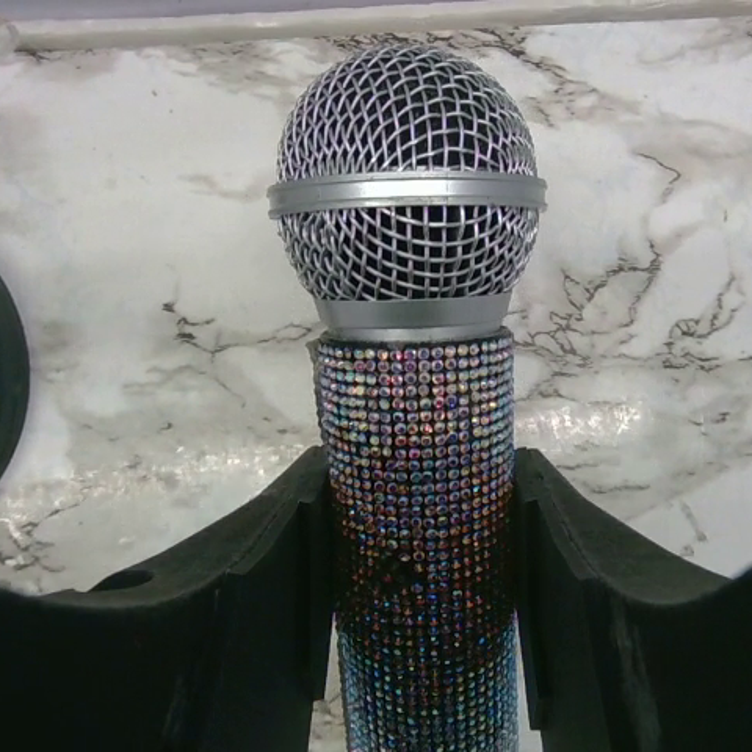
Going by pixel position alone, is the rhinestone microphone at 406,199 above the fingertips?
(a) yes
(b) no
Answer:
(a)
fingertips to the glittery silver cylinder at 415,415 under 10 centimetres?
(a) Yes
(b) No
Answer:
(a)
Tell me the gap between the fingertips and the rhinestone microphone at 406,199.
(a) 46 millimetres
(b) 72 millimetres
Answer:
(b)
